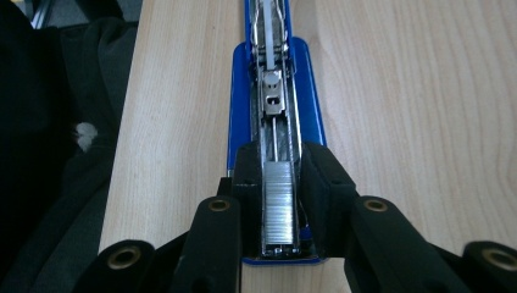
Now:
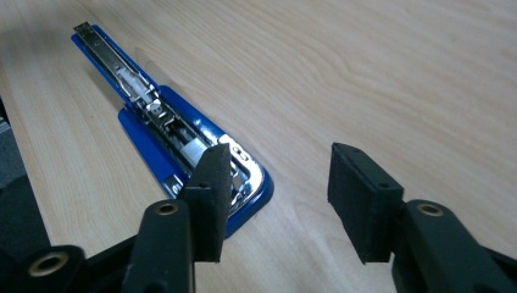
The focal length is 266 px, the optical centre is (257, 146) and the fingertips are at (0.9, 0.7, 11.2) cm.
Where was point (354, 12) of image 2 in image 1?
out of view
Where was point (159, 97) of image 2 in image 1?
[285, 66]
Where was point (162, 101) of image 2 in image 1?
[284, 76]
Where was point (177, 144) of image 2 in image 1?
[264, 144]
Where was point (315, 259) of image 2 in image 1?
out of view
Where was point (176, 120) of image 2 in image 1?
[282, 114]
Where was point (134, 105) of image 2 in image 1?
[253, 58]
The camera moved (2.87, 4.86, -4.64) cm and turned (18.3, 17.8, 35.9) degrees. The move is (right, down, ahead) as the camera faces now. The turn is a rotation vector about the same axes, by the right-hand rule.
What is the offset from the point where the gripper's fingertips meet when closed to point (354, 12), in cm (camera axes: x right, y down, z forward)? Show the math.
Same point in image 1: out of view, so can't triangulate
Depth by eye ≈ 27.1 cm
Right of the camera = (x − centre x) × depth / focal length = (354 − 257) × 27.1 / 266 = 9.9 cm
Down from the camera = (y − centre y) × depth / focal length = (12 − 146) × 27.1 / 266 = -13.7 cm
Offset = (right, down, depth) − fingertips = (9.9, -13.7, 27.1) − (0.9, 0.7, 11.2) = (9.0, -14.4, 15.9) cm
Between the fingers? no
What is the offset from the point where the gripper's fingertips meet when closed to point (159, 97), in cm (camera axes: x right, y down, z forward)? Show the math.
Same point in image 1: (285, 66)
Lens distortion: small
With the camera's turn undone = (285, 66) rotated by (-18.3, -17.8, -35.9) degrees = (180, 172)
Shift in y = 172 − 97 = 75 px
Pixels from centre = 172 − 146 = 26 px
Depth = (focal length × move down − pixels from centre × move ahead) / shift = (266 × 4.86 − 26 × (-4.64)) / 75 = (1292.76 − (-120.64)) / 75 = 1413.4 / 75 = 18.8 cm
Right of the camera = (x − centre x) × depth / focal length = (159 − 257) × 18.8 / 266 = -6.9 cm
Down from the camera = (y − centre y) × depth / focal length = (97 − 146) × 18.8 / 266 = -3.5 cm
Offset = (right, down, depth) − fingertips = (-6.9, -3.5, 18.8) − (0.9, 0.7, 11.2) = (-7.8, -4.2, 7.6) cm
Between the fingers? no
